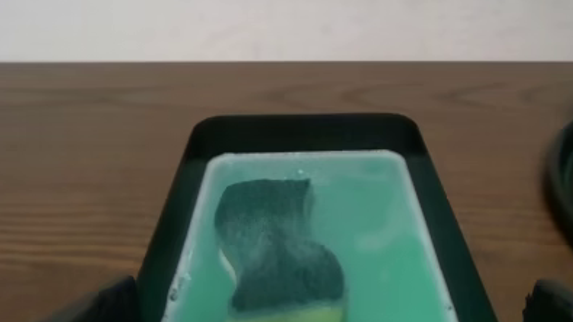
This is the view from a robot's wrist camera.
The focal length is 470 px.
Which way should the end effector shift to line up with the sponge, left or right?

left

